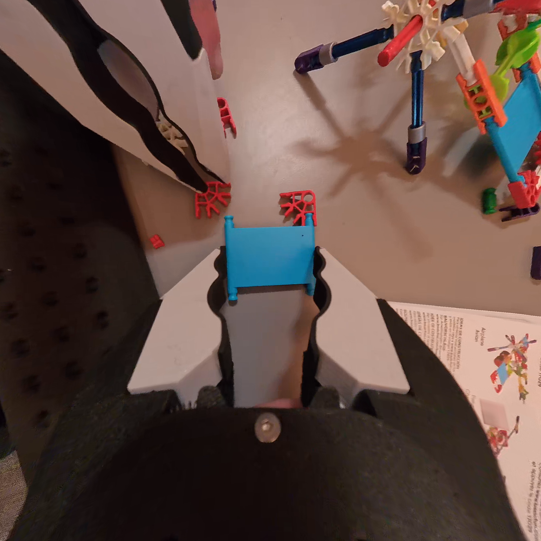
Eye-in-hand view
Query: Estimate the real-world distance between the instruction leaflet at <483, 380> and the blue panel at <269, 260>. Roughly is fine. Spell it out.
Result: Fifteen centimetres
Query: need distance the red connector at <298, 204> to the spot at pixel <340, 310>
Roughly is fine. Spell it out.
Result: Ten centimetres
Query: Find which of the spot at pixel <340, 310> and the red connector at <298, 204> lies farther from the camera.
Result: The red connector at <298, 204>
